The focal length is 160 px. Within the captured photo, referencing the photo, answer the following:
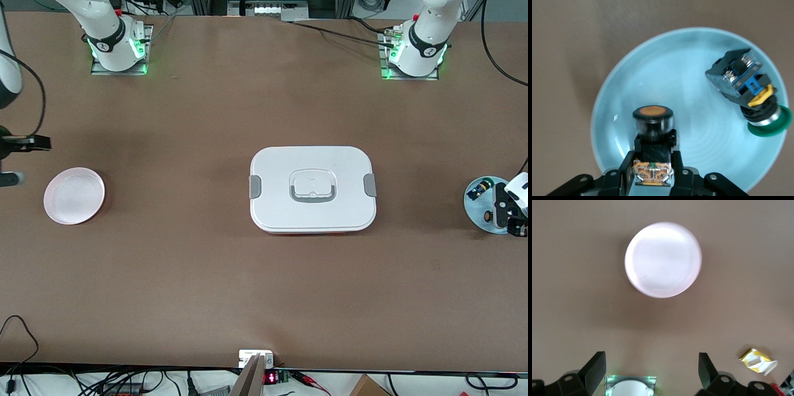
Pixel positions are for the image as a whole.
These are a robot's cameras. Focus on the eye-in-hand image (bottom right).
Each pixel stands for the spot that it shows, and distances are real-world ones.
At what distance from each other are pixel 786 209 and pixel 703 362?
1.442 feet

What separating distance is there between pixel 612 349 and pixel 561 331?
0.540 ft

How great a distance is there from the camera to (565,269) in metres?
0.394

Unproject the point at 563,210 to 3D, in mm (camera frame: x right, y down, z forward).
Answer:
(-216, -191, 336)

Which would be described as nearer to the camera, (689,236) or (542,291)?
(689,236)

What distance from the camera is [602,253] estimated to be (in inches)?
15.09

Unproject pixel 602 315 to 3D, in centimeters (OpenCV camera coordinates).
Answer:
(-18.1, 5.0, 46.3)

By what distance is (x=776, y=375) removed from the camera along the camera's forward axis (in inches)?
26.16

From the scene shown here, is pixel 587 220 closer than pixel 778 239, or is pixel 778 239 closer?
pixel 587 220

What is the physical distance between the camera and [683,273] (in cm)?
42.0

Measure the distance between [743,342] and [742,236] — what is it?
366mm

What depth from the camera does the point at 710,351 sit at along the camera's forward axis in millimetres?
566

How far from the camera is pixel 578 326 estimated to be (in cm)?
47.3

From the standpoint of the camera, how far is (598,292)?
16.88 inches

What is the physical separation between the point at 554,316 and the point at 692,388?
22.96 inches

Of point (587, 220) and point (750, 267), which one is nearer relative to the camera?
point (587, 220)

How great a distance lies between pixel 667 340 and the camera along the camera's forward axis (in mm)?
525
